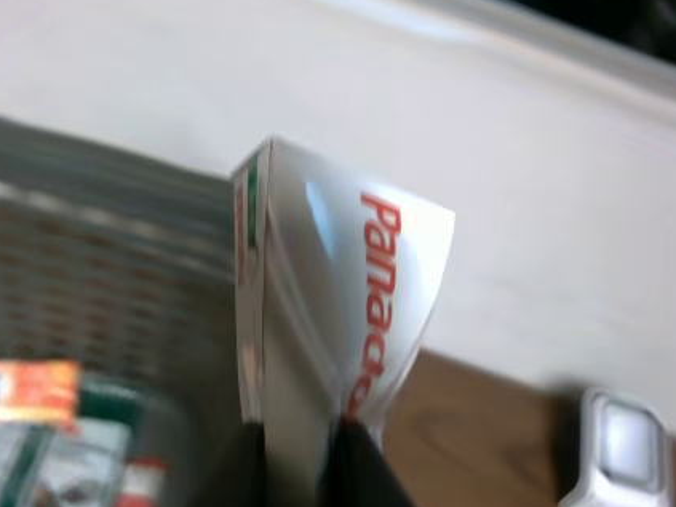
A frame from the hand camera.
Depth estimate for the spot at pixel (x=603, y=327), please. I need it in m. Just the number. 0.588
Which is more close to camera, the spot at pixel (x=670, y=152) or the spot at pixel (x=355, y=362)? spot at pixel (x=355, y=362)
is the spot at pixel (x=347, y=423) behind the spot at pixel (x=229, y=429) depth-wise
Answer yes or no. no
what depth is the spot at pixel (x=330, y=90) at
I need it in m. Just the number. 0.452
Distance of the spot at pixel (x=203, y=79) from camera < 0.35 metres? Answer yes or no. no
